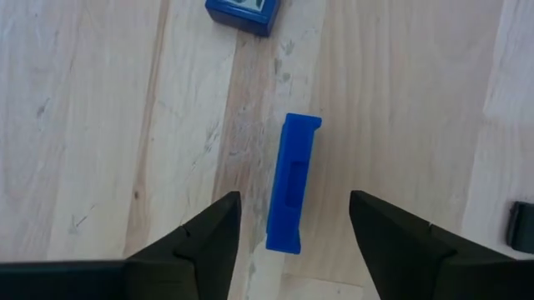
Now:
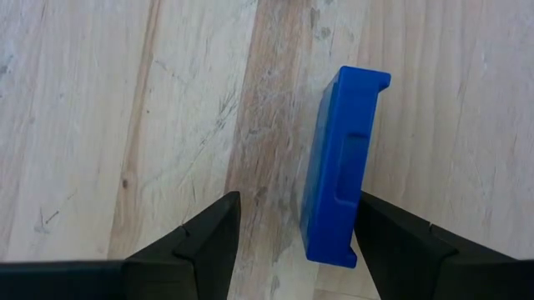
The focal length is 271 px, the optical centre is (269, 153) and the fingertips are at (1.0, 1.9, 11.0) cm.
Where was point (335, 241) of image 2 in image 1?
[287, 235]
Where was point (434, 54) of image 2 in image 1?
[369, 92]
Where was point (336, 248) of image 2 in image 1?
[287, 240]
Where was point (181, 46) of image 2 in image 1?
[177, 89]
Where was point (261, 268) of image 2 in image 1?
[241, 258]
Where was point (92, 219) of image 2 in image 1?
[111, 222]
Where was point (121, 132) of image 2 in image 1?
[132, 155]
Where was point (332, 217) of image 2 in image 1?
[283, 219]
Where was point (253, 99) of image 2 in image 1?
[232, 129]
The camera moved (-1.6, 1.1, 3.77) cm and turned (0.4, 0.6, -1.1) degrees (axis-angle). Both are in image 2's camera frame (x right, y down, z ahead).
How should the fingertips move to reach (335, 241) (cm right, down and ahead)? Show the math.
Match in image 1: (287, 235)
Lens distortion: small
Without the rotation = (287, 235) rotated by (-0.4, -0.6, 1.1) degrees = (283, 237)
Disparity in x = 283 − 335 = -52 px
Pixels from centre = 283 − 269 = 14 px
Depth = (focal length × move right − pixels from centre × move ahead) / disparity = (271 × (-1.6) − 14 × 3.77) / (-52) = (-433.6 − 52.78) / (-52) = -486.38 / (-52) = 9.4 cm
Right of the camera = (x − centre x) × depth / focal length = (335 − 269) × 9.4 / 271 = 2.3 cm
Down from the camera = (y − centre y) × depth / focal length = (241 − 153) × 9.4 / 271 = 3.1 cm
From the fingertips = (right, down, depth) − fingertips = (2.3, 3.1, 9.4) − (1.0, 1.9, 11.0) = (1.3, 1.2, -1.6) cm
Is that point where the fingertips would close? yes
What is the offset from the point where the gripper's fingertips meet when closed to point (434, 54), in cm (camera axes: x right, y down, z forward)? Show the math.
Match in image 1: (369, 92)
Lens distortion: small
Without the rotation = (369, 92) rotated by (-0.4, -0.6, 1.1) degrees = (367, 96)
Disparity in x = 367 − 434 = -67 px
Pixels from centre = 367 − 269 = 98 px
Depth = (focal length × move right − pixels from centre × move ahead) / disparity = (271 × (-1.6) − 98 × 3.77) / (-67) = (-433.6 − 369.46) / (-67) = -803.06 / (-67) = 12.0 cm
Right of the camera = (x − centre x) × depth / focal length = (434 − 269) × 12.0 / 271 = 7.3 cm
Down from the camera = (y − centre y) × depth / focal length = (54 − 153) × 12.0 / 271 = -4.4 cm
From the fingertips = (right, down, depth) − fingertips = (7.3, -4.4, 12.0) − (1.0, 1.9, 11.0) = (6.3, -6.3, 1.0) cm
Is that point where the fingertips would close? no
